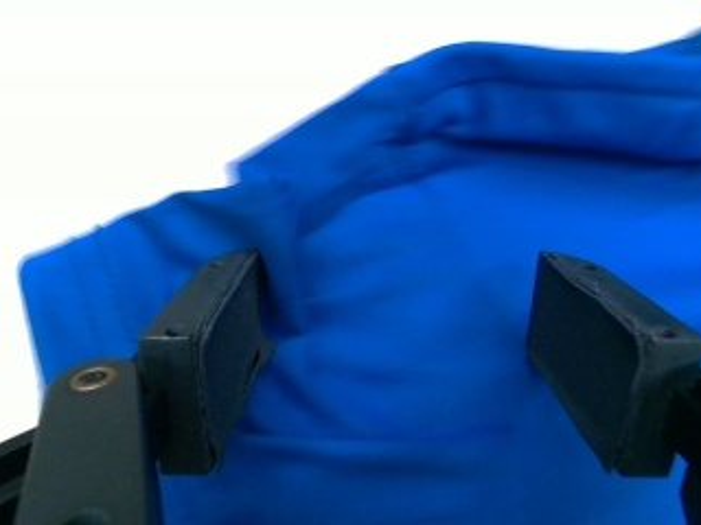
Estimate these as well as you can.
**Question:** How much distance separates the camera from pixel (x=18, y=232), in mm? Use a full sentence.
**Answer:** From where the picture was taken, pixel (x=18, y=232) is about 118 mm away.

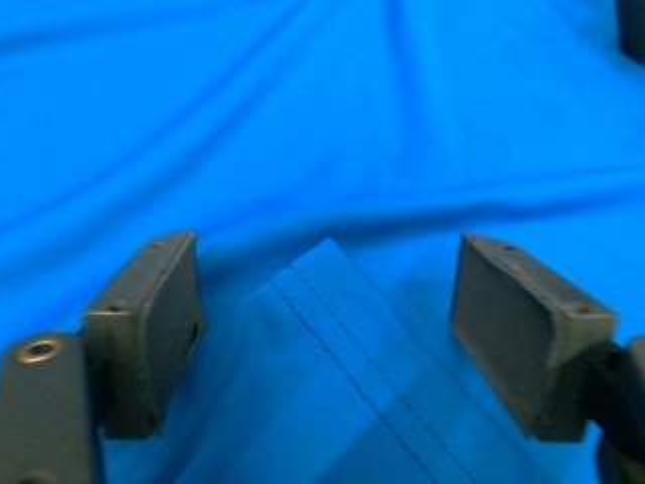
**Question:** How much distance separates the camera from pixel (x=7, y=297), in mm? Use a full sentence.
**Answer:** From where the picture was taken, pixel (x=7, y=297) is about 103 mm away.

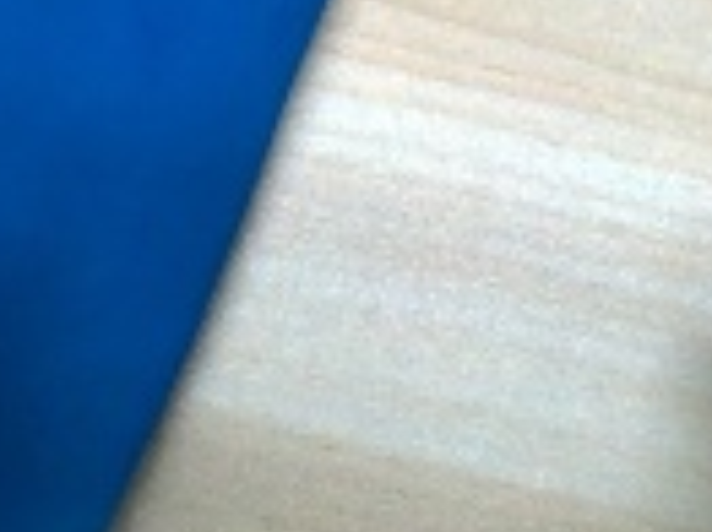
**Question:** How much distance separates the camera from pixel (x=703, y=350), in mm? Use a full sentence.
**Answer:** From where the picture was taken, pixel (x=703, y=350) is about 114 mm away.

